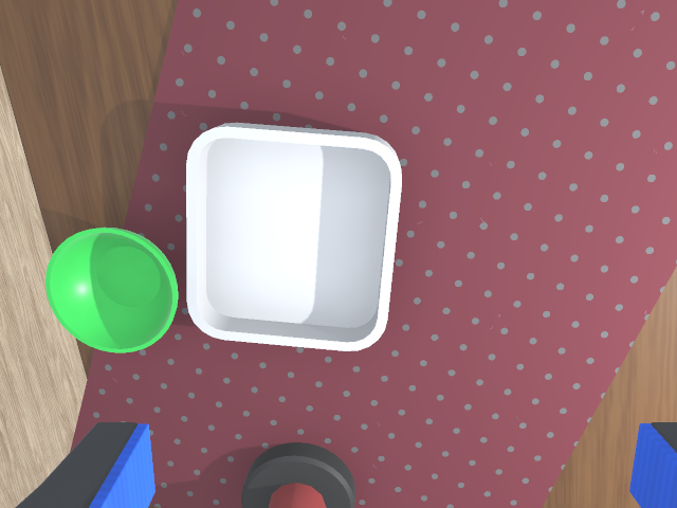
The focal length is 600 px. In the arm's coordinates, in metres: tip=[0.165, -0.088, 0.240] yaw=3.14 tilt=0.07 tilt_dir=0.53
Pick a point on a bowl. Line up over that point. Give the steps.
Bowl: at (112, 289)
Spot straight below the gripper: (381, 172)
Gap right in the picture ≈ -0.194 m
Gap up in the picture ≈ -0.086 m
Picture right, in the arm's axes = (cos(yaw), sin(yaw)) = (cos(3.14), sin(3.14)) = (-1.000, 0.002)
Picture up, in the arm's axes = (-sin(yaw), cos(yaw)) = (-0.002, -1.000)
Move = gap right × picture right + gap up × picture up = -0.194 × (-1.000, 0.002) + (-0.086) × (-0.002, -1.000) = (0.194, 0.086) m
New position = tip + move = (0.165, -0.088) + (0.194, 0.086) = (0.359, -0.002) m
Length of the move = √(0.194² + 0.086²) = 0.212 m
Lined up to begin with (within 0.02 m)? 0.212 ≥ 0.02, so no
